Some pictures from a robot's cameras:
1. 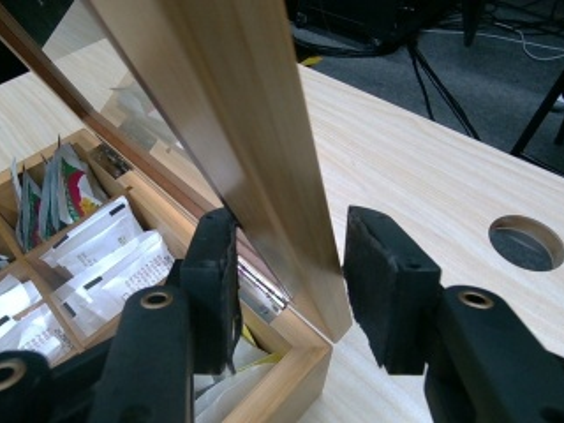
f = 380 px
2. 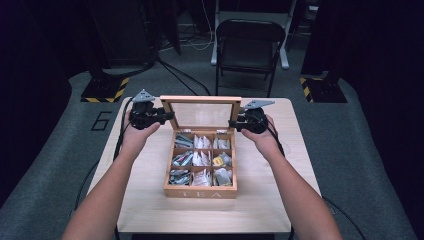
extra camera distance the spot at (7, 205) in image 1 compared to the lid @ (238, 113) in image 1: 7 inches
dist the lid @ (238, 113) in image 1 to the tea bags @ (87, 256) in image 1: 8 inches
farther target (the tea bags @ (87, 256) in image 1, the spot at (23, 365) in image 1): the tea bags @ (87, 256) in image 1
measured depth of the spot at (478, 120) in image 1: 54 inches
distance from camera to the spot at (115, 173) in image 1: 9 inches
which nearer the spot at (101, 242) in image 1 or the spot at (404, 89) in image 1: the spot at (101, 242) in image 1
